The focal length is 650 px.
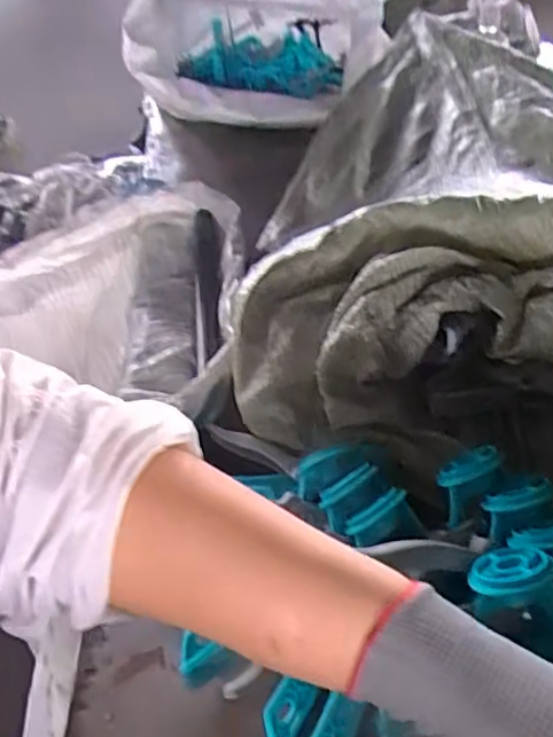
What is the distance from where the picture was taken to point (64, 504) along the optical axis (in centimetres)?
25.9

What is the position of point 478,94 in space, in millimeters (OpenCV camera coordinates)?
(219, -294, 713)

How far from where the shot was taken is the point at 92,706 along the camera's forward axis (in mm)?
372

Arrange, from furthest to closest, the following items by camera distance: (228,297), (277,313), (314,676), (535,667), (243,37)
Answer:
(243,37) > (228,297) > (277,313) > (314,676) > (535,667)

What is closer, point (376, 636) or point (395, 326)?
point (376, 636)

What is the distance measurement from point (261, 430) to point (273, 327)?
0.080m

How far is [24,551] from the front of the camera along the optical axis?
10.35 inches

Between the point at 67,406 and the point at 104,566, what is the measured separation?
0.229ft

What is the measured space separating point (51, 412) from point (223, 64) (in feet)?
3.528

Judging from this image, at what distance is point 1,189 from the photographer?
1425mm

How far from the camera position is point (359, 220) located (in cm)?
50.4

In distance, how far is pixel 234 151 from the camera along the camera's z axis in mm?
1104

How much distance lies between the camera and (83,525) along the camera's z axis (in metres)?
0.260

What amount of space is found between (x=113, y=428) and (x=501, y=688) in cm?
18.5

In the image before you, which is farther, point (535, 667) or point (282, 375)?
point (282, 375)

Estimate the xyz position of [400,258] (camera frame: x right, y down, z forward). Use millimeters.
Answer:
(86, -75, 448)

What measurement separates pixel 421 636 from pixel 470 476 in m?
0.180

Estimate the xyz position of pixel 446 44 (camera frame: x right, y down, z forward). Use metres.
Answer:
(0.202, -0.380, 0.788)

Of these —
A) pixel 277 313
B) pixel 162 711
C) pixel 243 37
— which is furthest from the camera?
pixel 243 37

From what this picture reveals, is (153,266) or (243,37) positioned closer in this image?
(153,266)

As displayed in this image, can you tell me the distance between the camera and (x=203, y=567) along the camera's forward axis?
261 mm

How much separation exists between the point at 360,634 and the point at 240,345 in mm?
302

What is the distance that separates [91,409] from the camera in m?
0.281
